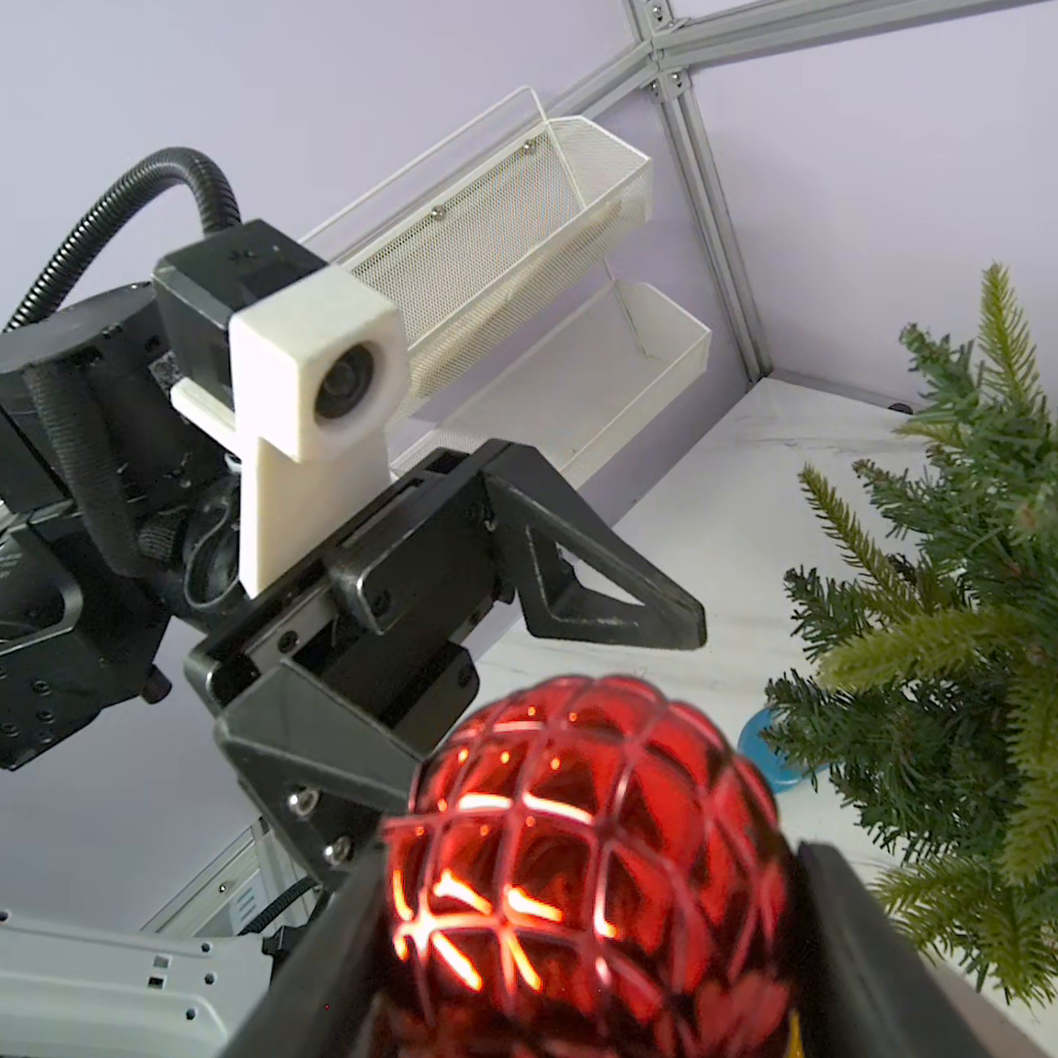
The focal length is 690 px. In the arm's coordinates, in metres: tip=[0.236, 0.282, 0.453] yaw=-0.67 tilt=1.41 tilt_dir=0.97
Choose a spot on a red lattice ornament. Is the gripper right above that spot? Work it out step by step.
Red lattice ornament: at (587, 856)
Where the gripper would land: (596, 891)
Error right in the image ≈ 0.008 m
Error up in the image ≈ -0.009 m, ignoring height (the point only appears above the landing spot because of the viewpoint)
Image right, in the arm's axes = (cos(yaw), sin(yaw)) = (cos(-0.67), sin(-0.67)) = (0.784, -0.621)
Image up, in the arm's axes = (-sin(yaw), cos(yaw)) = (0.621, 0.784)
Move = error right × image right + error up × image up = 0.008 × (0.784, -0.621) + (-0.009) × (0.621, 0.784) = (0.001, -0.012) m
Target = tip + move = (0.236, 0.282) + (0.001, -0.012) = (0.237, 0.270) m
Length of the move = √(0.001² + (-0.012)²) = 0.012 m
Lined up (within 0.02 m)? 0.012 < 0.02, so yes
